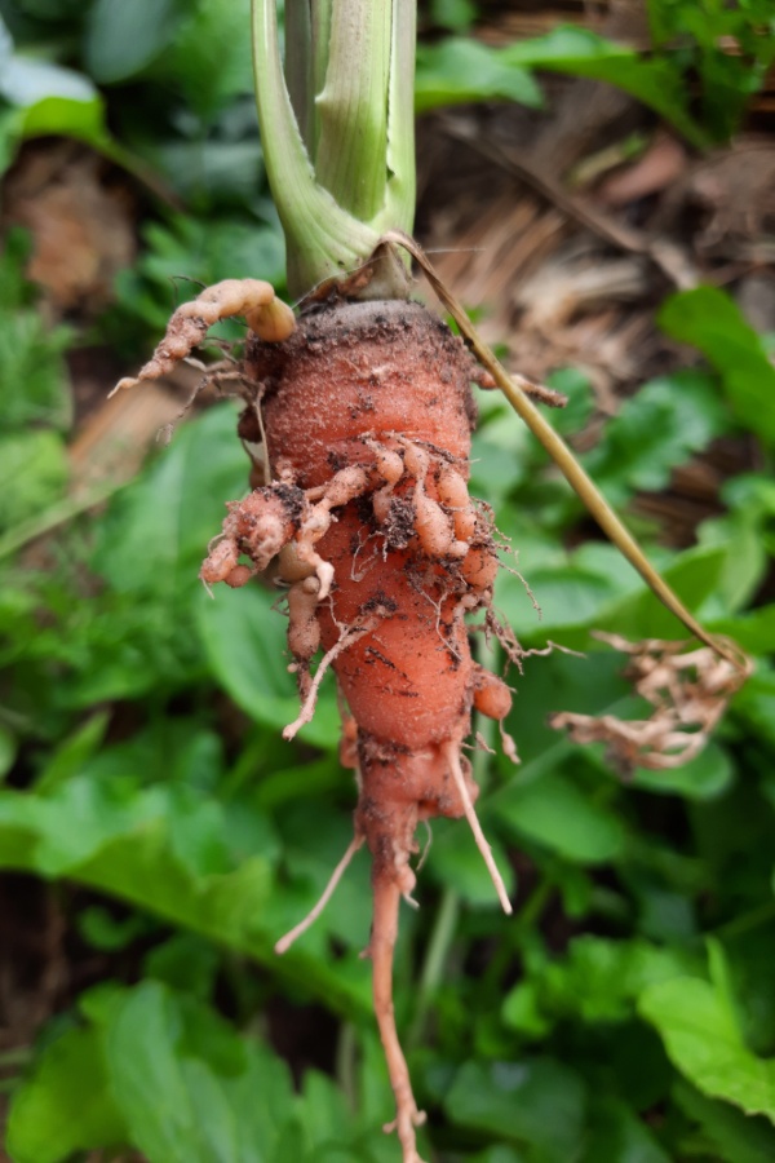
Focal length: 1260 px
Prompt: How much distance separates the camera from the deformed carrot root at (212, 313)? Answer in a sentence.
Response: The deformed carrot root at (212, 313) appears at a camera distance of 224 millimeters.

Prompt: Give me the direct distance from the thin side root at (477, 827) to the deformed carrot root at (212, 313). Answer in a sentence.
Response: Between the thin side root at (477, 827) and the deformed carrot root at (212, 313), the distance is 111 millimeters.

Prompt: For this image, is the thin side root at (477, 827) less than 400 millimeters away from the camera? Return a boolean.
Response: true

